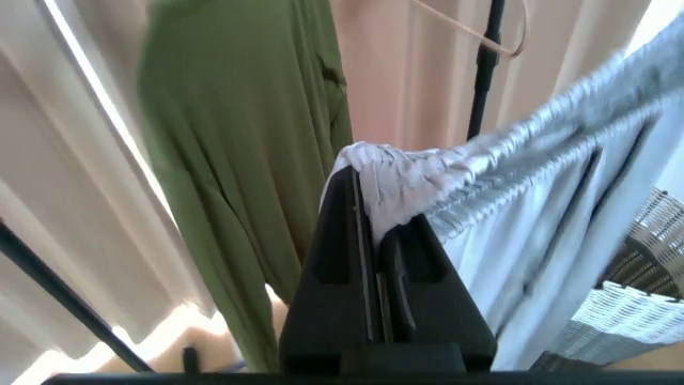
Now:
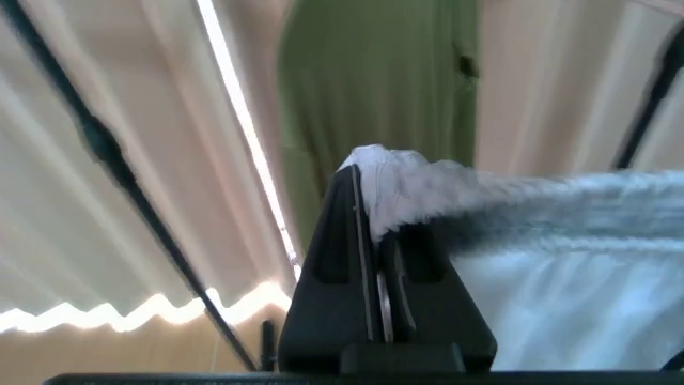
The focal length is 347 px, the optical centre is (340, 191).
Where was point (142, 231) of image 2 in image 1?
[22, 278]
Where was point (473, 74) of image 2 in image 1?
[340, 81]
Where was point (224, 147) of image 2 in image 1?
[111, 172]
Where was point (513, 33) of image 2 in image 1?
[375, 42]
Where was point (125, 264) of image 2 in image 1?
[2, 321]
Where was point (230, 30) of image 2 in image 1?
[98, 51]
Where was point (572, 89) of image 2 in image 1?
[431, 86]
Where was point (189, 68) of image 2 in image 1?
[56, 93]
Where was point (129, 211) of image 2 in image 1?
[0, 258]
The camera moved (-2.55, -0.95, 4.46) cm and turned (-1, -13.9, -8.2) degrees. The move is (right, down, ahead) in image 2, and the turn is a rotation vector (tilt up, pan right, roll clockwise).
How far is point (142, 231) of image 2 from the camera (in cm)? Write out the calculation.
Match in image 1: (22, 278)
Lens distortion: small
Corrected for the turn = (22, 278) rotated by (1, 13.9, 8.2) degrees = (145, 225)
Shift in y = 225 − 231 = -6 px, too small to triangulate
Depth by eye ≈ 83.8 cm
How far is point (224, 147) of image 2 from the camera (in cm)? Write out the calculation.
Match in image 1: (111, 172)
Lens distortion: small
Corrected for the turn = (111, 172) rotated by (1, 13.9, 8.2) degrees = (221, 145)
Shift in x = 221 − 224 = -3 px, too small to triangulate
Depth by eye ≈ 67.6 cm
